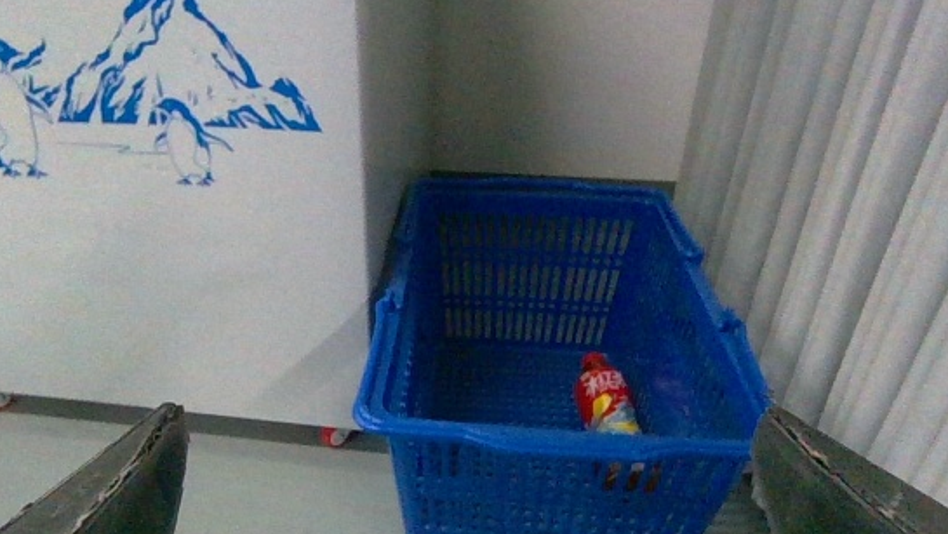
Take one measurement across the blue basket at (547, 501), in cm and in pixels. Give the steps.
Physical size ≈ 31.9 cm
Edge pixels: (367, 363), (765, 404)
Apparent size = √((765 − 367)² + (404 − 363)²) = 400 px
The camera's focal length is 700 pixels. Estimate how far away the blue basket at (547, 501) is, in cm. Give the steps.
Depth = focal length × physical size ÷ apparent size = 700 × 31.9 ÷ 400 = 55.8 cm
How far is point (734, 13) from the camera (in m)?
0.813
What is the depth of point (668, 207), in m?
0.809
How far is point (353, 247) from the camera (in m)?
0.658
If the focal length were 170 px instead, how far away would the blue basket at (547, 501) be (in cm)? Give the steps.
Depth = focal length × physical size ÷ apparent size = 170 × 31.9 ÷ 400 = 13.6 cm
